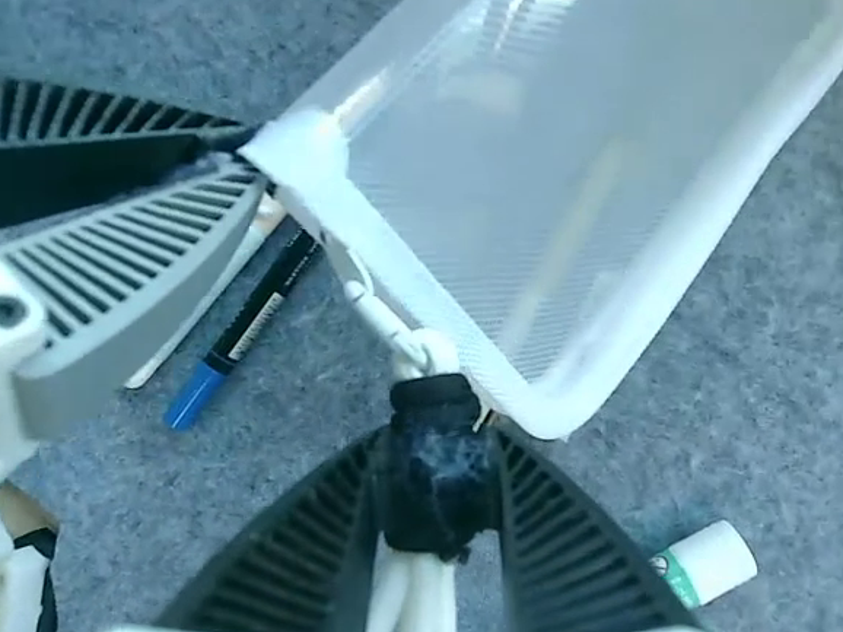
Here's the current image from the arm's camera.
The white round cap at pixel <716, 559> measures 0.9 inches across.
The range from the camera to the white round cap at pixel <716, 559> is 8.4 inches.
